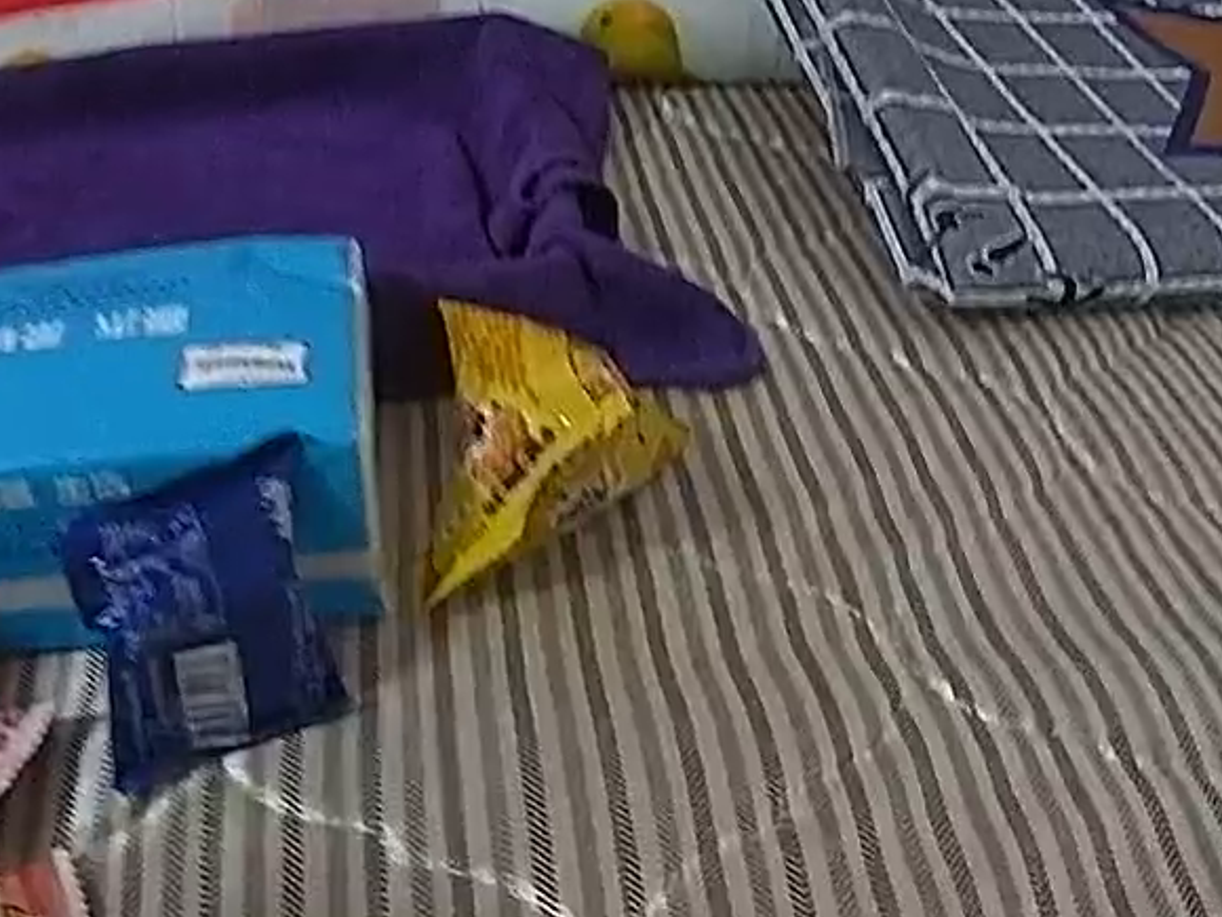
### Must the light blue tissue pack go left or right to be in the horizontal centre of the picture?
right

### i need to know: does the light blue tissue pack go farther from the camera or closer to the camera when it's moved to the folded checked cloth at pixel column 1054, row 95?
farther

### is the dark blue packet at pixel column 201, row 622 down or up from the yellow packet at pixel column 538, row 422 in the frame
down

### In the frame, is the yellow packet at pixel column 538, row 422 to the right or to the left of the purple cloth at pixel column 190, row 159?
right

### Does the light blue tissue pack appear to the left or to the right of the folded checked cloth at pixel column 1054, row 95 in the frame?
left

